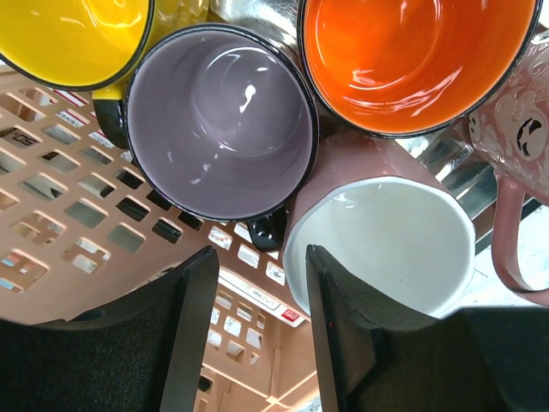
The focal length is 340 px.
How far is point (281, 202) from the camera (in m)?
0.163
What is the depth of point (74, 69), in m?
0.156
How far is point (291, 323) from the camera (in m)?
0.269
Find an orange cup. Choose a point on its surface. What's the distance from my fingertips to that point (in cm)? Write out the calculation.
Where the fingertips would meet: at (261, 252), depth ≈ 14.9 cm
Orange cup: at (399, 68), depth ≈ 19.9 cm
Ahead = object depth − fingertip depth = 19.9 − 14.9 = 5.0 cm
Right of the fingertips ≈ 8.0 cm
Down from the fingertips ≈ -10.3 cm
Distance = √(ahead² + right² + down²) = √(5.0² + 8.0² + (-10.3)²) = 14.0 cm
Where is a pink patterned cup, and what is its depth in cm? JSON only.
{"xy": [508, 128], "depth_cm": 16.9}
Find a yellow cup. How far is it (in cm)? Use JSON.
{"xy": [69, 45], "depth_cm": 17.2}
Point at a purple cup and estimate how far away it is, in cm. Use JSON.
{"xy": [221, 119], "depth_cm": 22.7}
